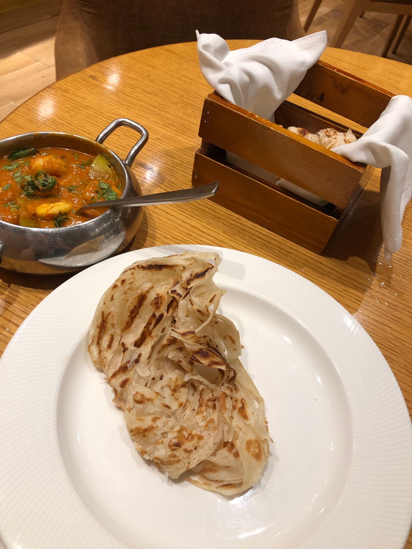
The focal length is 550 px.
The flaky layered bread near x=181, y=373 has a width of 4 in.
The flaky layered bread near x=181, y=373 has a depth from the camera of 16 in.
Taking depth into account, the metal spoon near x=160, y=197 and the wooden bread crate near x=289, y=157 are 5 in apart.
The physical width of the wooden bread crate near x=289, y=157 comes out to 7 in.
Relative to the camera, the metal bowl handle near x=130, y=125 sits at a depth of 20 in.
A string stretched from the wooden slat near x=280, y=151 to the white cloth napkin near x=257, y=75 would measure 3 in.
